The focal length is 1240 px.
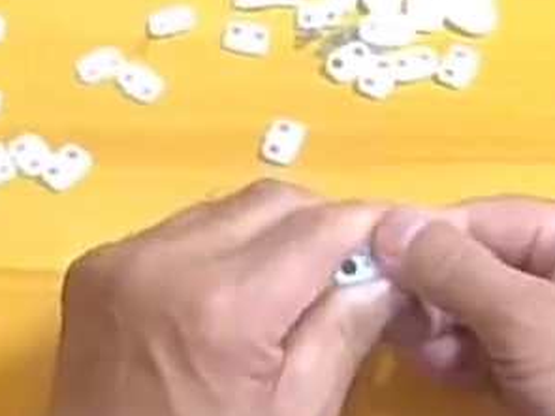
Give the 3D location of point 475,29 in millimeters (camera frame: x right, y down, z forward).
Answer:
(82, -74, 509)

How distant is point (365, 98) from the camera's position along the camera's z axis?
19.69 inches

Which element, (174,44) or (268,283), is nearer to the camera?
(268,283)

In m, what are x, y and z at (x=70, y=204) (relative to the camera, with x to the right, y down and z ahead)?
(-0.080, -0.001, 0.492)

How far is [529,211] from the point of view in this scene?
386 mm

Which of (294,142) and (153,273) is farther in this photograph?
(294,142)

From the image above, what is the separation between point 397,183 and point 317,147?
36mm

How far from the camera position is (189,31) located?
52.6 cm

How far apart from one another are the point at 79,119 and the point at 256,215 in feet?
0.527

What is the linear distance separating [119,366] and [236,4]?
0.710 feet

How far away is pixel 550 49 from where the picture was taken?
499mm

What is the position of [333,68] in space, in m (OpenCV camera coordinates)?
(0.023, -0.057, 0.506)

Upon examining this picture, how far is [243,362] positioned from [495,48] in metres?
0.213

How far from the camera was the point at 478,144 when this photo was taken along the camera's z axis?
488 mm

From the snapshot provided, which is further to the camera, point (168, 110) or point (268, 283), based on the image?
point (168, 110)

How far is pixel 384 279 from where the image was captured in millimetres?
386

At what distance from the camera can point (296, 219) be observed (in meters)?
0.375

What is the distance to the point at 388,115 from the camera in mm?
496

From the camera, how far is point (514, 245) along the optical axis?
384 mm

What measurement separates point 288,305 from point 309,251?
0.061ft

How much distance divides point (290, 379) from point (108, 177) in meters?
0.155
